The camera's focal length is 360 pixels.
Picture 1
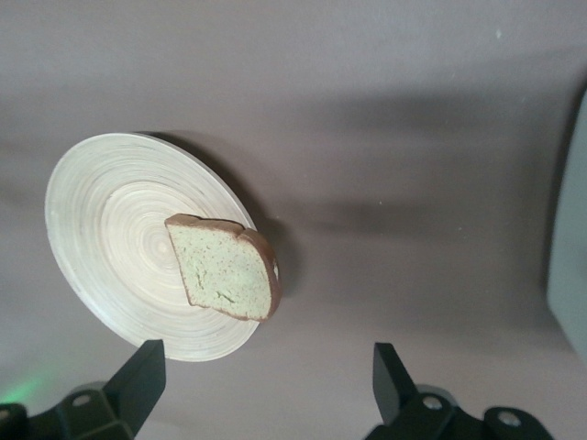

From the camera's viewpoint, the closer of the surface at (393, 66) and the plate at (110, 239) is the surface at (393, 66).
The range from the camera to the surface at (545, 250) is 0.33 m.
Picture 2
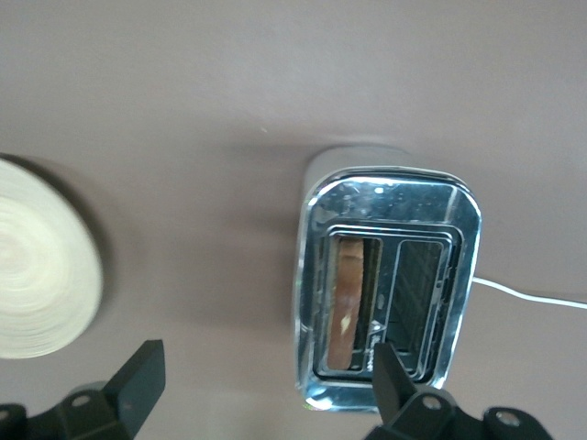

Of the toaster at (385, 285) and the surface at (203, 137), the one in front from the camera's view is the toaster at (385, 285).
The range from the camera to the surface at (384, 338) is 0.34 m.
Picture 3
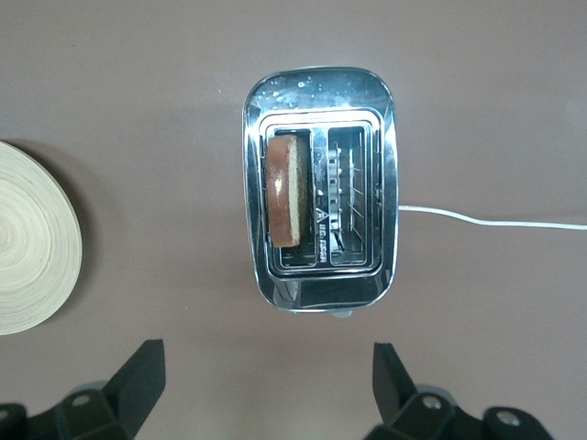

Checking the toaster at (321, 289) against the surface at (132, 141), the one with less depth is the toaster at (321, 289).
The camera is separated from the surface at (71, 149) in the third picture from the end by 0.39 m.
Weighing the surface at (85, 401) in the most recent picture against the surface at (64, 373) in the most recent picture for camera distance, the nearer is the surface at (85, 401) in the most recent picture.
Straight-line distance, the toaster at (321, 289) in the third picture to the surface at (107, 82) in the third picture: 0.43 m.
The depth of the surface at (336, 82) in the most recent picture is 0.34 m.
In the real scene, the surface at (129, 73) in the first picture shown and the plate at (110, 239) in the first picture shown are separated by 0.21 m, point to point.
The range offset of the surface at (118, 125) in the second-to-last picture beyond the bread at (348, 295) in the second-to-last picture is 0.16 m.
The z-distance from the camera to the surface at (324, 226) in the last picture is 0.36 m.
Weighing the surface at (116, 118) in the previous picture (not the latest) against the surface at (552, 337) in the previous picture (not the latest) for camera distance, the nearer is the surface at (116, 118) in the previous picture (not the latest).
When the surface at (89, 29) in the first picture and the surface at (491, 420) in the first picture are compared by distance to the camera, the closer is the surface at (491, 420) in the first picture.
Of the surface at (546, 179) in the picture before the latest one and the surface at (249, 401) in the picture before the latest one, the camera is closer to the surface at (546, 179) in the picture before the latest one.
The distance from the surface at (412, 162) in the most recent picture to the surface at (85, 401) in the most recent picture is 0.51 m.
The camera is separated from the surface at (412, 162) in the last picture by 0.53 m.
